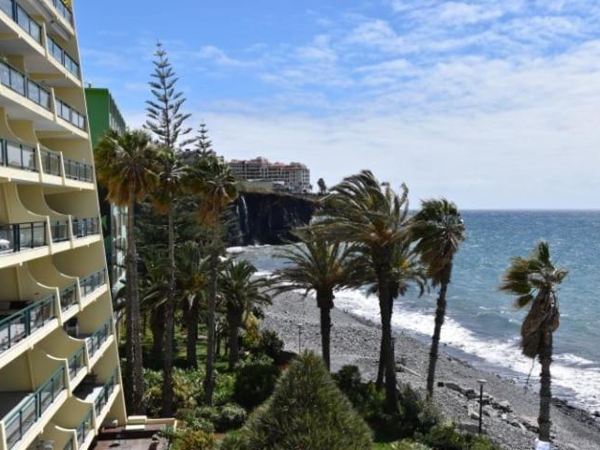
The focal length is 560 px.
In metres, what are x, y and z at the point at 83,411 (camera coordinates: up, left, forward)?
(-5.33, 6.18, 16.16)

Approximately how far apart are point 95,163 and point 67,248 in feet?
21.6

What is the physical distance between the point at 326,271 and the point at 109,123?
51.5 feet

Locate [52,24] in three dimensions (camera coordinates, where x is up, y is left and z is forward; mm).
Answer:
(6040, 7479, 17044)

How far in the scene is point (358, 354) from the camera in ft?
138

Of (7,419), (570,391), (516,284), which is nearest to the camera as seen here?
(7,419)

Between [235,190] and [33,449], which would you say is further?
[235,190]

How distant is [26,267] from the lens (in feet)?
50.3

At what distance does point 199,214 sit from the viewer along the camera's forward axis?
2380 centimetres

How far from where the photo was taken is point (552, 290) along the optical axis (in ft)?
56.0

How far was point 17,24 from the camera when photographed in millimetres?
13124

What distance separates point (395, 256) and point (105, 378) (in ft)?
42.9

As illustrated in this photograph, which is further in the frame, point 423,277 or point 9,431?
point 423,277

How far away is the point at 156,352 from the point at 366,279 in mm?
12341

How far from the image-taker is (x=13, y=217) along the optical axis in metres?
14.2

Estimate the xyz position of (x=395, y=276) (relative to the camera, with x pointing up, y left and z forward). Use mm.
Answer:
(-2298, -4281, 25037)

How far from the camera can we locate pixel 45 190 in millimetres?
18058

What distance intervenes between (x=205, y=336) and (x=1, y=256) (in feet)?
99.2

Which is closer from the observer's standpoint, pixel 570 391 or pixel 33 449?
pixel 33 449

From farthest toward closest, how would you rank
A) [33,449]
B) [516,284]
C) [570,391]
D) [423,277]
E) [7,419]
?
[570,391], [423,277], [516,284], [33,449], [7,419]

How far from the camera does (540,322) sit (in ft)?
55.6

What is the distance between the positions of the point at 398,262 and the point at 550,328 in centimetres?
913

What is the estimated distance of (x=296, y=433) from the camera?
36.2 ft
